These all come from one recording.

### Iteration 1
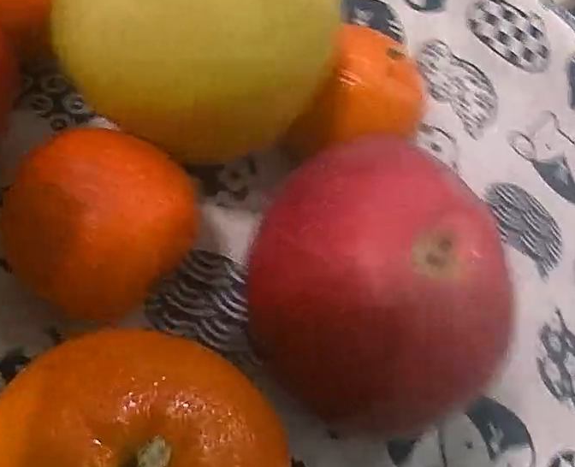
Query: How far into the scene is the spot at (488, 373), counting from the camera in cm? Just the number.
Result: 10.5
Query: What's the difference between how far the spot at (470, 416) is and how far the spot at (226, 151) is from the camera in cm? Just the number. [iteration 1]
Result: 2.9

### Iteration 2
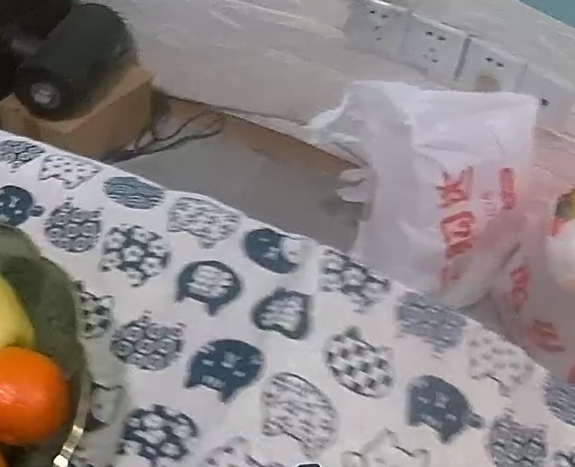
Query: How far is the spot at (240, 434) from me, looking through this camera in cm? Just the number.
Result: 23.2
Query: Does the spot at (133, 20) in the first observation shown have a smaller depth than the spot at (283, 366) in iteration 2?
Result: Yep
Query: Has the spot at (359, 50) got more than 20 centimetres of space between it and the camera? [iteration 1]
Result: Nope
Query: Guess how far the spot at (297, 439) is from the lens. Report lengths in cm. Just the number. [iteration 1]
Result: 13.5
